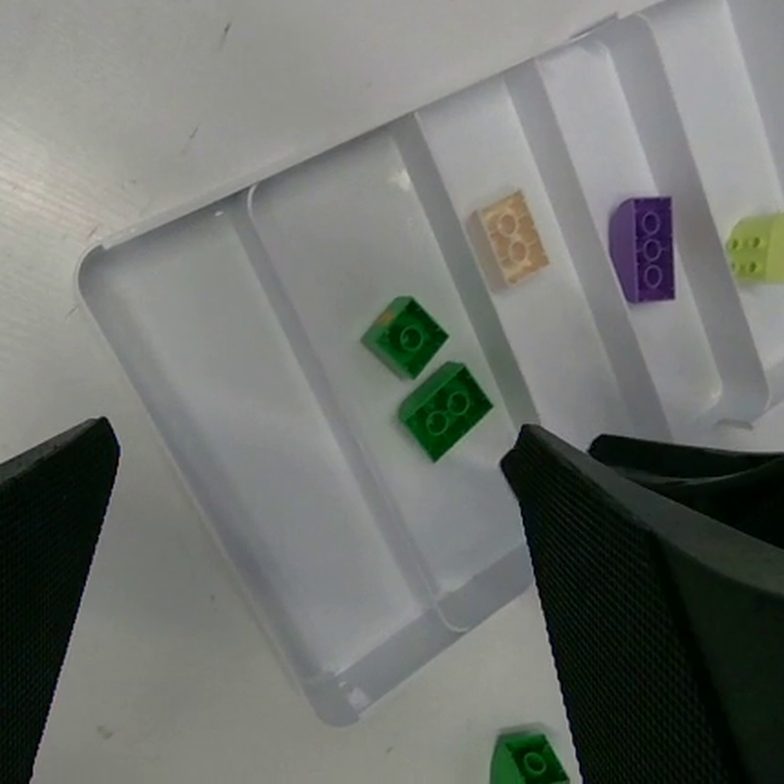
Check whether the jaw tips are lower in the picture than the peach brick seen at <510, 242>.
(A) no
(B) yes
(B)

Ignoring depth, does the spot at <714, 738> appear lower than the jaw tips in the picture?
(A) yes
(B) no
(A)

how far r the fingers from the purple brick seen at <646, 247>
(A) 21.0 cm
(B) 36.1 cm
(B)

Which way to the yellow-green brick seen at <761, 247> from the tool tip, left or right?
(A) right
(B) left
(A)

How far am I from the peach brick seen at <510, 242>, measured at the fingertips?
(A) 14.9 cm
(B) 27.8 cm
(B)

